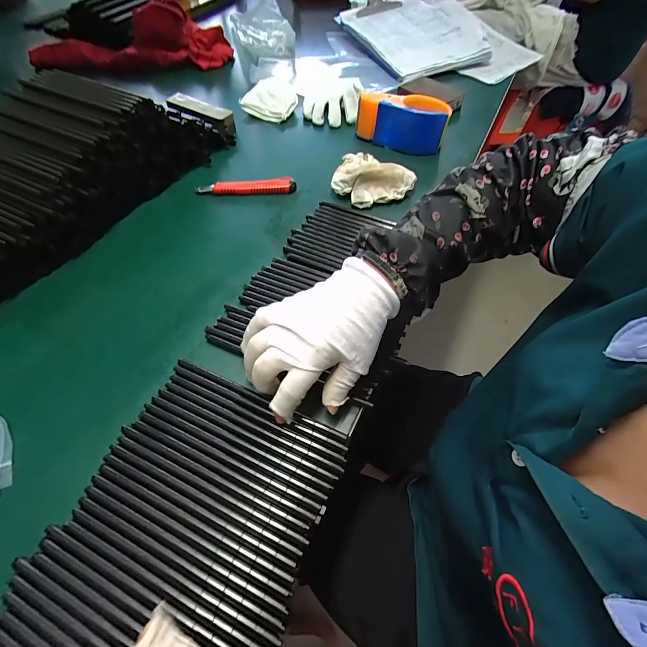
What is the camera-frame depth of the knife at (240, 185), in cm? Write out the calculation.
Edges: (196, 189), (296, 185)
Real span parallel to the image plane ≈ 13.7 cm
Apparent span = √((296 - 196)² + (189 - 185)²) = 100 px
Focal length ≈ 350 px
Distance = focal length · real span / apparent span = 350 · 13.7 / 100 = 48.0 cm
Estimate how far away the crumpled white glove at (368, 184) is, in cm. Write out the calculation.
Edges: (331, 180), (416, 180)
Real span parallel to the image plane ≈ 11.6 cm
Apparent span = 416 - 331 = 85 px
Distance = focal length · real span / apparent span = 350 · 11.6 / 85 = 47.8 cm
